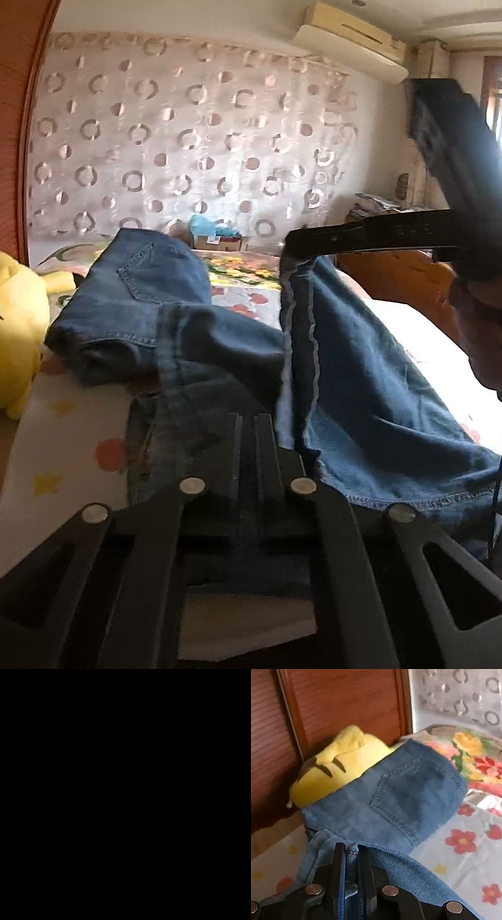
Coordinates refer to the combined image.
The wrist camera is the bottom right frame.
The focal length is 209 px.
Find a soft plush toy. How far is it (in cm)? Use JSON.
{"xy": [334, 767], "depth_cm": 66.3}
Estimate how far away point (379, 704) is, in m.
1.037
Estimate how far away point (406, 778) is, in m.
0.359
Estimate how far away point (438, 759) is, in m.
0.357
